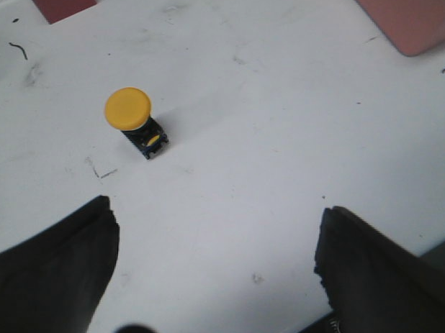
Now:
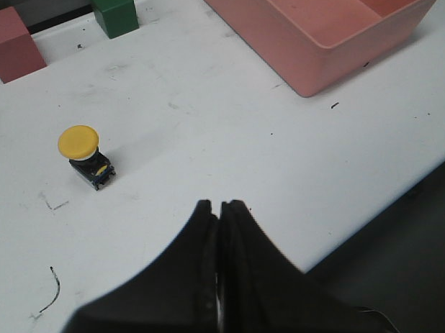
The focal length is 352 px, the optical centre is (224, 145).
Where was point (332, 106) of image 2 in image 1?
[443, 71]
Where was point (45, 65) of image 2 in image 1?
[95, 2]
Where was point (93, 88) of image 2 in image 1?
[147, 33]
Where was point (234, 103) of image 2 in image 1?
[313, 61]
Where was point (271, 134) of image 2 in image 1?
[359, 104]
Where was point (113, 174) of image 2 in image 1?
[165, 141]
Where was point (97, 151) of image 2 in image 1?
[149, 120]
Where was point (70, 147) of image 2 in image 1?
[119, 116]
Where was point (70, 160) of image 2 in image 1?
[119, 129]
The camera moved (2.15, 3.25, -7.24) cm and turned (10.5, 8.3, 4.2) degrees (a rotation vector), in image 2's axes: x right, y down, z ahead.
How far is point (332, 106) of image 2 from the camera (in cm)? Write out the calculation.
Match in image 1: (443, 71)
Lens distortion: small
With the camera's turn undone = (443, 71) rotated by (-10.5, -8.3, -4.2) degrees = (371, 127)
Parallax in x = 371 - 332 = 39 px
Pixels from centre = 371 - 224 = 147 px
Depth = (focal length * move right - pixels from centre * move ahead) / parallax = (352 * 2.15 - 147 * (-7.24)) / 39 = (756.8 - (-1064.28)) / 39 = 1821.08 / 39 = 46.7 cm
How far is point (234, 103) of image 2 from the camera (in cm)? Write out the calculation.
Match in image 1: (313, 61)
Lens distortion: small
With the camera's turn undone = (313, 61) rotated by (-10.5, -8.3, -4.2) degrees = (255, 124)
Parallax in x = 255 - 234 = 21 px
Pixels from centre = 255 - 224 = 31 px
Depth = (focal length * move right - pixels from centre * move ahead) / parallax = (352 * 2.15 - 31 * (-7.24)) / 21 = (756.8 - (-224.44)) / 21 = 981.24 / 21 = 46.7 cm
